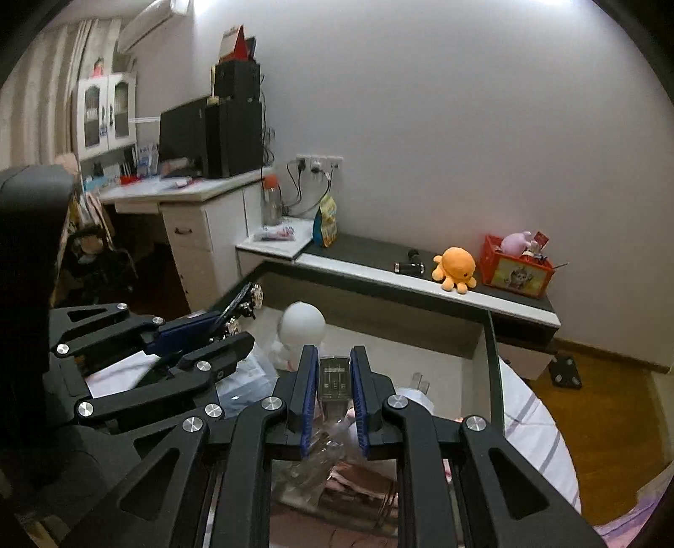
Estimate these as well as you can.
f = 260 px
Q: Between the surface at (266, 197) and the bin near (490, 336), what's the distance? No need to be exact. Don't use digits.
A: one hundred twenty-one centimetres
Q: What distance is there between the surface at (265, 284) and the surface at (141, 151)? No need to be exact. Don't use digits.
A: two hundred eighteen centimetres
Q: How far is the bin near (490, 336) from where the picture was taken? No need to be exact. Don't use digits.
A: twenty-two centimetres
Q: Depth to the surface at (378, 383), please. No need to be exact. Don't use digits.
A: nine centimetres
Q: From the camera, how far is the surface at (265, 284)? No need to be exact. Don't use digits.
A: thirty-two centimetres
